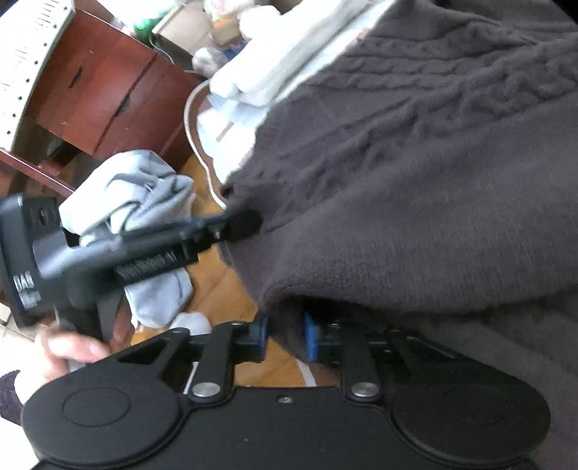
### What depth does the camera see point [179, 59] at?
71.6 centimetres.

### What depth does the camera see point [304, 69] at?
35.9 centimetres.

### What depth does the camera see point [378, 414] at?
4.9 centimetres.

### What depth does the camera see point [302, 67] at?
36.7 centimetres.

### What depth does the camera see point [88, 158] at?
64.8 centimetres.

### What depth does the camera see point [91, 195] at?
43.7 centimetres.

